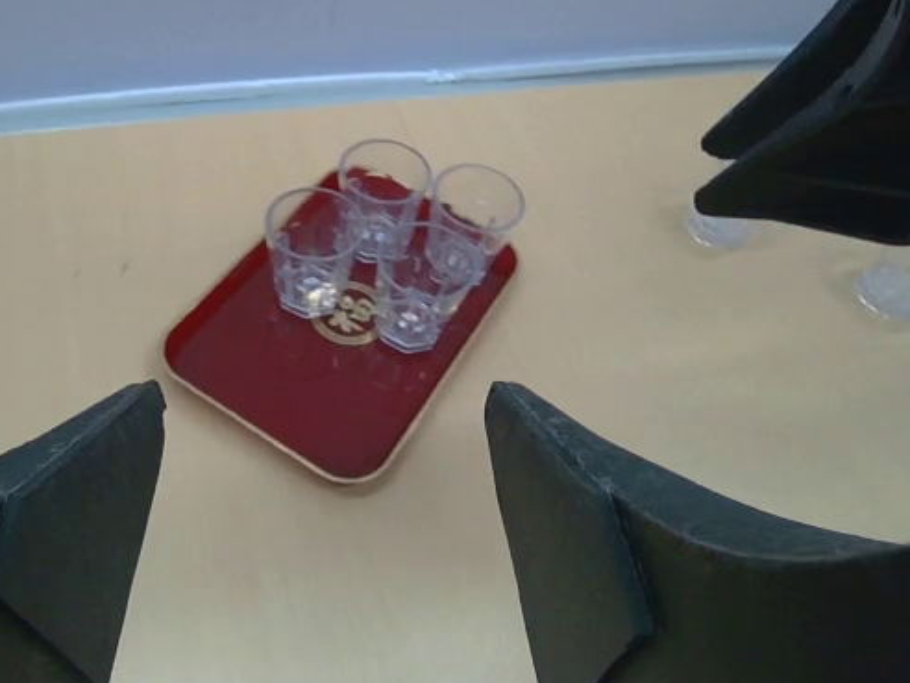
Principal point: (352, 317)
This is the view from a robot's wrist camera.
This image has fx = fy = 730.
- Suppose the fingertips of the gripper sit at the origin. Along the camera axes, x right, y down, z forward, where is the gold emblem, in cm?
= (0.4, -1.0, 35.3)
